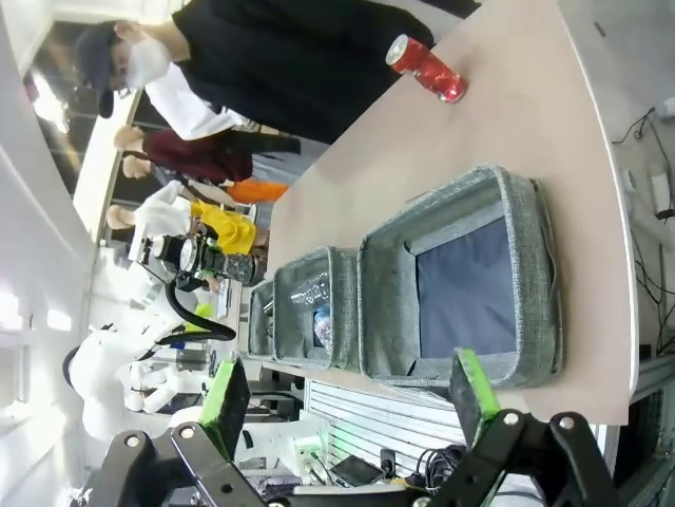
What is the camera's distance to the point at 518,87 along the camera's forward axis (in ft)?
1.403

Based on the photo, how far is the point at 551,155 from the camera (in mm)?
381

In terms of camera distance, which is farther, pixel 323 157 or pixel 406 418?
pixel 323 157

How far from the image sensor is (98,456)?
4.318 metres

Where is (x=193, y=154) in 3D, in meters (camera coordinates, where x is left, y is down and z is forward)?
(0.838, -0.611, 2.050)

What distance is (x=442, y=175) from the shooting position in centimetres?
56.3

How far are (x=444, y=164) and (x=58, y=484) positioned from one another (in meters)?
4.757

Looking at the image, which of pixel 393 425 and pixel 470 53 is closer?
pixel 470 53

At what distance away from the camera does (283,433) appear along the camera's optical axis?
3.533ft

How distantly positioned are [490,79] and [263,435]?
1068 mm

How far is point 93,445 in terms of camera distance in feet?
14.201

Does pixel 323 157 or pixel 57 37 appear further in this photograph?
pixel 57 37

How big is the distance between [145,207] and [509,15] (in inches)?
104.18

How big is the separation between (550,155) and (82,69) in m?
0.899

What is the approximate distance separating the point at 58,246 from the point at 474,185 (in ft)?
14.588

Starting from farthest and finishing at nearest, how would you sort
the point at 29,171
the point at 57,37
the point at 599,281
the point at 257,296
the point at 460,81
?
the point at 57,37 > the point at 29,171 > the point at 257,296 > the point at 460,81 > the point at 599,281

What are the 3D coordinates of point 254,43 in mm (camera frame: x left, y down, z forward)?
(182, -472, 728)

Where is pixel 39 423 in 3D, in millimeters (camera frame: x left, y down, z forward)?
(2930, 1593, 2673)

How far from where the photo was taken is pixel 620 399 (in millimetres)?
268

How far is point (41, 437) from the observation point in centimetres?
265.8

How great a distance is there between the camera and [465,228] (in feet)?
1.621

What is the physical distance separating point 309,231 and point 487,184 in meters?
0.681

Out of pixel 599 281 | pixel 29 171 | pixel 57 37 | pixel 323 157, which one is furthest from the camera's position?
pixel 57 37
